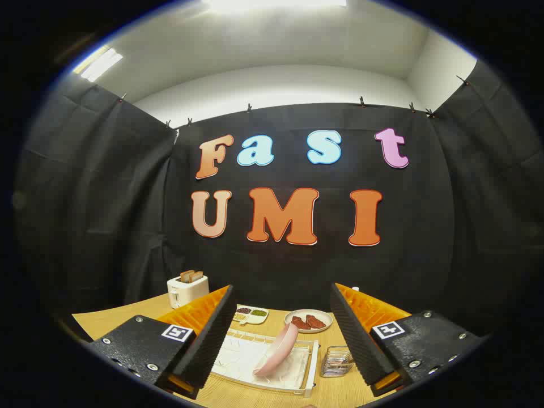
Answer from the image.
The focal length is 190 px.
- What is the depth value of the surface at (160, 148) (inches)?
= 42.4
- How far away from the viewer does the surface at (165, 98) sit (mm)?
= 1471
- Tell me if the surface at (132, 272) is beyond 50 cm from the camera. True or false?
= true
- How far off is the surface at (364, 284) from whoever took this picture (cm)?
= 69.6
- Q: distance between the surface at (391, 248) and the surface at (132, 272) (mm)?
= 1400
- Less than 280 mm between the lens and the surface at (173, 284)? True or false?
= false
